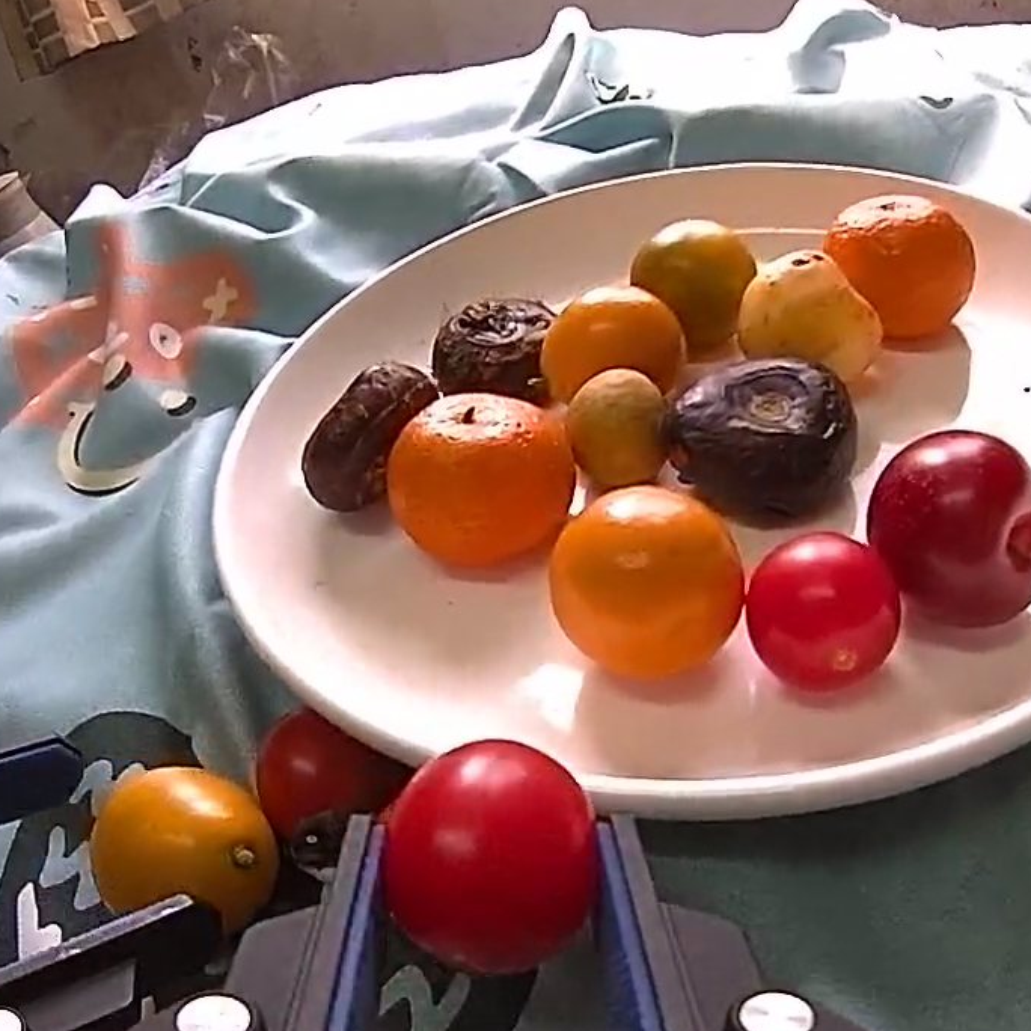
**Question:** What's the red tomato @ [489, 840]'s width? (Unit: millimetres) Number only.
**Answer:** 26

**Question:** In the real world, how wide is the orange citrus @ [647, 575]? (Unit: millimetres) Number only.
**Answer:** 37

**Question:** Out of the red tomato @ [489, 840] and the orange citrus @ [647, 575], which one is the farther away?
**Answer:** orange citrus

